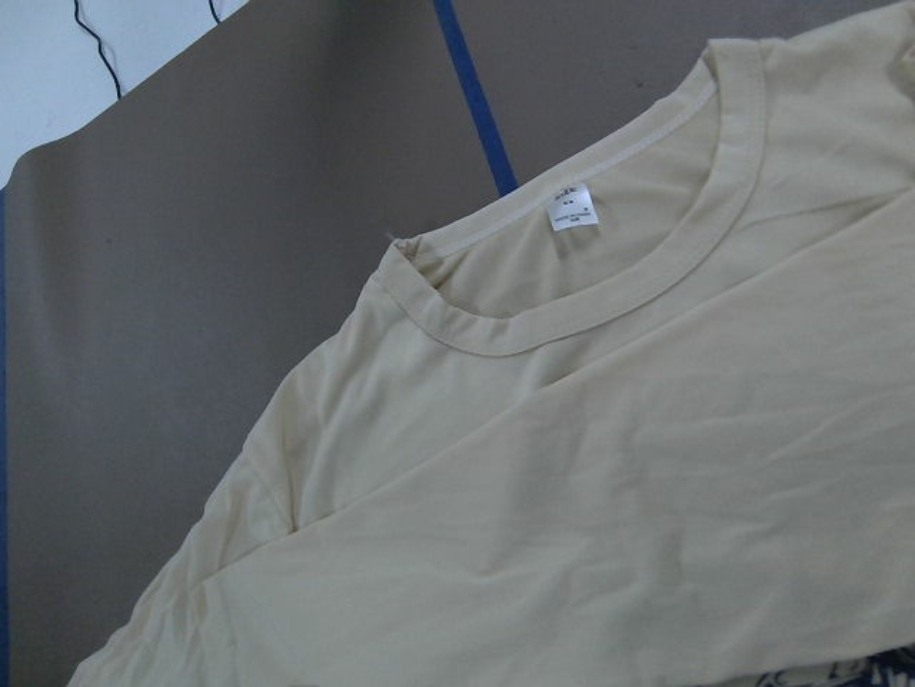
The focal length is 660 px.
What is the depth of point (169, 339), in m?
0.412
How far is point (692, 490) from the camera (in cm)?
25.1
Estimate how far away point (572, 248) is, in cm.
30.2
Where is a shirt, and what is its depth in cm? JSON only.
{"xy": [586, 454], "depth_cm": 27.3}
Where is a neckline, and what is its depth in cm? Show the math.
Pixel: (725, 70)
Edges: (425, 331), (764, 116)
Apparent size = √((764 - 425)² + (331 - 116)²) = 401 px
True size ≈ 17.6 cm
Distance = focal length × true size / apparent size = 660 × 17.6 / 401 = 29.0 cm
